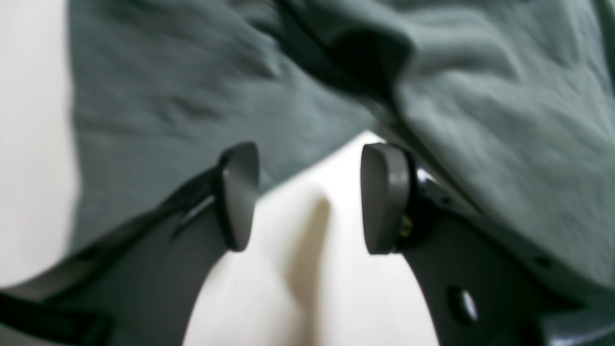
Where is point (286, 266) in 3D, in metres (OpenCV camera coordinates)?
(-0.014, 0.049, 0.139)

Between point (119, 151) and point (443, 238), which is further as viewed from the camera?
point (119, 151)

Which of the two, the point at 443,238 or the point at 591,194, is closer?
the point at 443,238

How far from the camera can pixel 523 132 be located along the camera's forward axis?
0.179 metres

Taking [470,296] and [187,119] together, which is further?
[187,119]

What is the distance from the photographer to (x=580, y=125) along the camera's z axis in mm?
189

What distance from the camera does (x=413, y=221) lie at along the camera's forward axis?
0.084m

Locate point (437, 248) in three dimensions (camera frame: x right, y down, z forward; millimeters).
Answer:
(36, 21, 75)

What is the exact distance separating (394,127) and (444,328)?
11.4cm

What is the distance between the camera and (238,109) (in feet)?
0.453

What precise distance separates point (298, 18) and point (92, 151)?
0.122 meters

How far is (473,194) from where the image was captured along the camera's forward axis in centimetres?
16.5

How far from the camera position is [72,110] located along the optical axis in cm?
11.9

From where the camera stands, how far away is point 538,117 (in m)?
0.180

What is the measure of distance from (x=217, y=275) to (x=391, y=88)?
0.454ft

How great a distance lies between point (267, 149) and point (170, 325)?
9.2 cm

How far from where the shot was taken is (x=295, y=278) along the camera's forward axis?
0.458 feet
